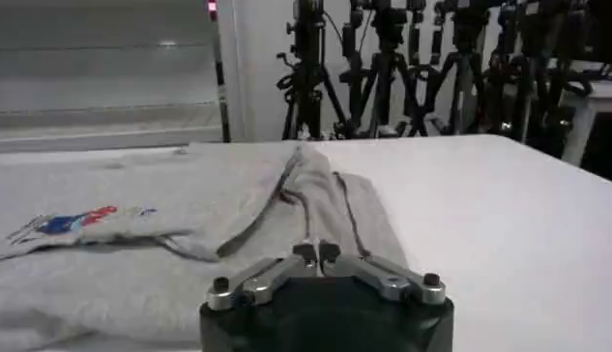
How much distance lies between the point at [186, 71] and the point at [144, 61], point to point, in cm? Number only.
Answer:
14.4
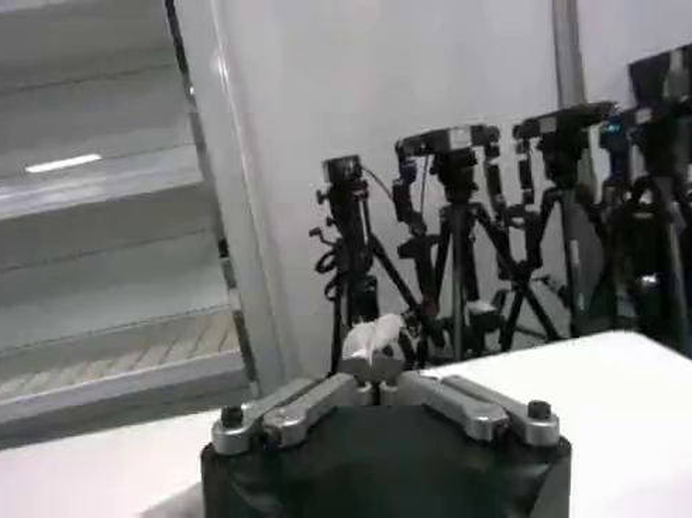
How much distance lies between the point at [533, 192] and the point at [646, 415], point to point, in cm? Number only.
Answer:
97.8
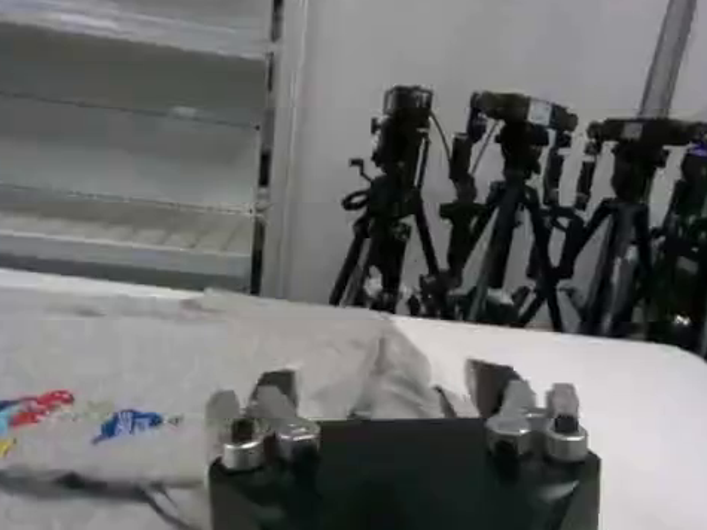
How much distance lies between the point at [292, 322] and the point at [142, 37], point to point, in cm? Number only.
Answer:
62.3
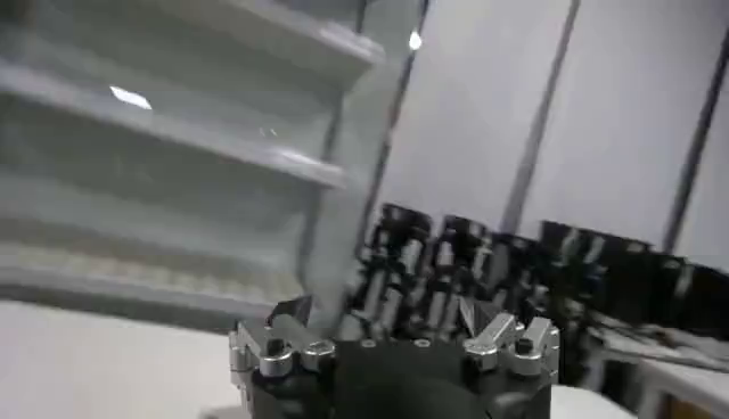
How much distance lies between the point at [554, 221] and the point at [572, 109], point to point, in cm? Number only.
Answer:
61.9
